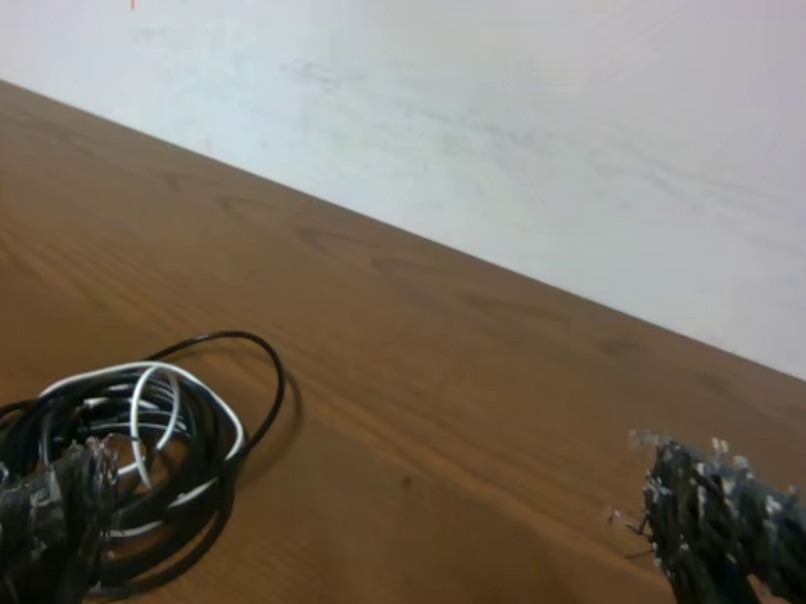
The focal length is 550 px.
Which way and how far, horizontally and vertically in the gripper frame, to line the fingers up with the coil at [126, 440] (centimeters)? 13.5 centimeters left; 12.9 centimeters down.
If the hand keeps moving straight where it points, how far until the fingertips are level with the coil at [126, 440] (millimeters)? 173 millimeters.
